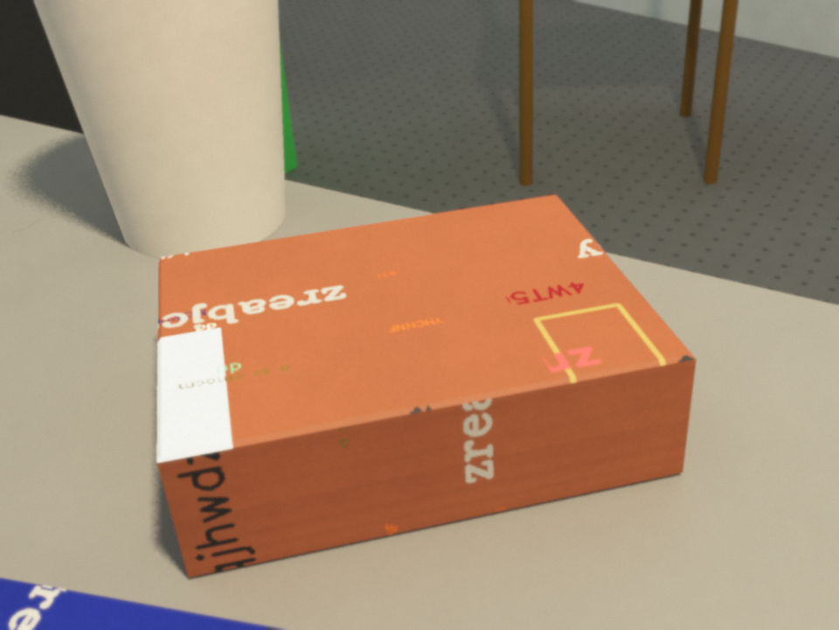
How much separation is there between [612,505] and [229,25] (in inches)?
5.85

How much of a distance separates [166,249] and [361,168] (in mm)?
1881

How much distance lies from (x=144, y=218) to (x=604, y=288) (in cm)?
13.7

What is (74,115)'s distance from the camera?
5.469 ft

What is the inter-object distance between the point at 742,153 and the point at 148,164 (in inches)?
78.81

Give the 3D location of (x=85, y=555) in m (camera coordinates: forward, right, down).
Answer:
(0.173, -0.061, 0.044)

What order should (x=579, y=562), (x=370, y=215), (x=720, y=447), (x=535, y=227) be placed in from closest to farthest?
(x=579, y=562) → (x=720, y=447) → (x=535, y=227) → (x=370, y=215)

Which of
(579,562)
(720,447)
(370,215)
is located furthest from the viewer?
(370,215)

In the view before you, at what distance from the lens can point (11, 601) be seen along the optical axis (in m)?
0.12

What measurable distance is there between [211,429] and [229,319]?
0.03 metres

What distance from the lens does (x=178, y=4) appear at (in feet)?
0.74

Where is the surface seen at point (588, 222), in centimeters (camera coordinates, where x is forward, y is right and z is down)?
(183.4, 32.9, -17.9)

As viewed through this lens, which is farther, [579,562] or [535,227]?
[535,227]

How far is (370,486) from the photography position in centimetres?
16.5

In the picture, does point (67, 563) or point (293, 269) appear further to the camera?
point (293, 269)

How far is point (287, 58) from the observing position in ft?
9.37

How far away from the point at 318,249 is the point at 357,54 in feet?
9.02

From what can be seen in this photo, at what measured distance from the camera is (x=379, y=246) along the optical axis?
0.21 m

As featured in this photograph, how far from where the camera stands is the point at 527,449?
169 mm

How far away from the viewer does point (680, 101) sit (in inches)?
92.61

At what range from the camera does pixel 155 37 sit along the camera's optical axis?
0.23m

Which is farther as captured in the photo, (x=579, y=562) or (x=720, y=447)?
(x=720, y=447)

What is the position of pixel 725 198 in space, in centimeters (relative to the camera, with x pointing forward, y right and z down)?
(188.8, 61.4, -23.4)
